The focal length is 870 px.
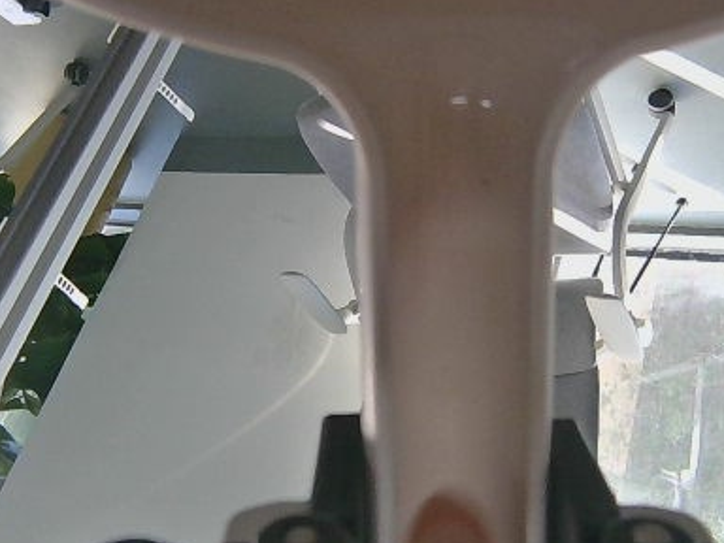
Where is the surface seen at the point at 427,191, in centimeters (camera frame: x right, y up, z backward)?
(1.0, 1.2, -13.0)

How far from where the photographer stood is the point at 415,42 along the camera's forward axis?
134 millimetres

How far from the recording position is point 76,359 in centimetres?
158.1

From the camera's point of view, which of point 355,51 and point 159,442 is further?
point 159,442

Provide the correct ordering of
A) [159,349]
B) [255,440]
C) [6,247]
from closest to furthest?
[6,247] < [255,440] < [159,349]

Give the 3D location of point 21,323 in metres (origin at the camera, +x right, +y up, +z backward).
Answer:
(-0.236, -0.036, -0.612)

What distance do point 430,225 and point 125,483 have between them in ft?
4.633

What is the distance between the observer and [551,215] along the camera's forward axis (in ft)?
0.433

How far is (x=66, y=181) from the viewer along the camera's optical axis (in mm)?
546

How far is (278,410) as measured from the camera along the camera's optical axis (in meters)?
1.376

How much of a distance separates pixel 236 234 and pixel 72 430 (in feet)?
1.446

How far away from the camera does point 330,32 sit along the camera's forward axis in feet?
0.449

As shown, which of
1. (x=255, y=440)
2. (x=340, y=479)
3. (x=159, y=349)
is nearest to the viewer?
(x=340, y=479)

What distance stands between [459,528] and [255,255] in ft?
4.520

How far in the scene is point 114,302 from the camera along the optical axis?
1.590m

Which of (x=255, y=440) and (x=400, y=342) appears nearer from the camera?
(x=400, y=342)

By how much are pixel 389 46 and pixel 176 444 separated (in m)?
1.366

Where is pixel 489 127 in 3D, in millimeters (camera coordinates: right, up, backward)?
(19, 22, -130)

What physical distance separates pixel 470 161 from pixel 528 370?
33 millimetres

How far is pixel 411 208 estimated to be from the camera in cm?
13.1

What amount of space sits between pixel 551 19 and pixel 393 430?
6.8 cm

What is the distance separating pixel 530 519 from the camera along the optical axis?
13.4cm

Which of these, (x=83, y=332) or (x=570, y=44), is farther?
(x=83, y=332)
